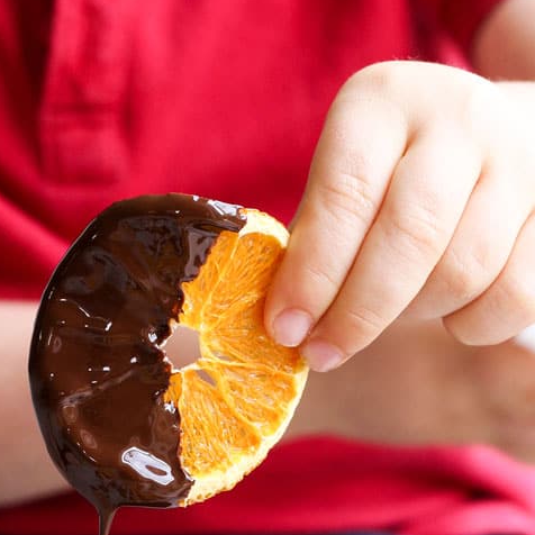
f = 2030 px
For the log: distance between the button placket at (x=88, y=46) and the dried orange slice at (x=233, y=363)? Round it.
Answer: ~22 centimeters
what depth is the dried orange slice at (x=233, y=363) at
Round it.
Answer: ~43 centimeters
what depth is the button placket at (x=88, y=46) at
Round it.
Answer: ~62 centimeters
